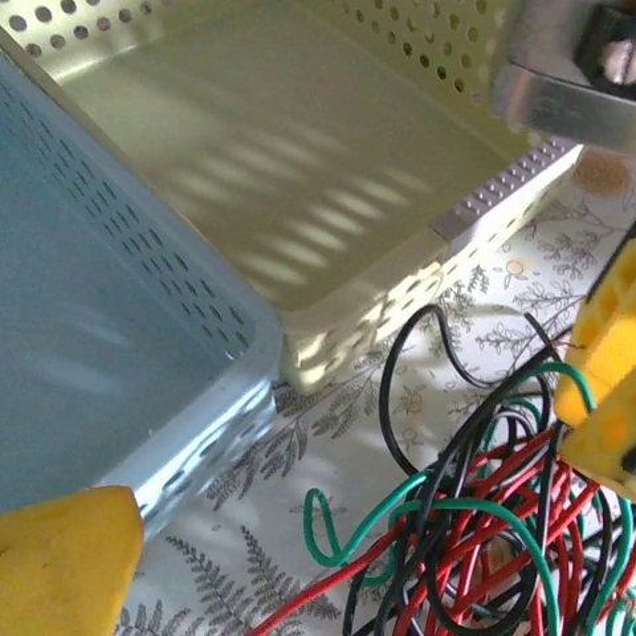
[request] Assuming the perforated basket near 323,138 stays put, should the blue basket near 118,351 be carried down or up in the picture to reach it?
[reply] up
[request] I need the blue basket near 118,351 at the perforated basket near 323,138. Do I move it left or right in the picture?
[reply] right
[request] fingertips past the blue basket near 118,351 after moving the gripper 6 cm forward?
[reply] no
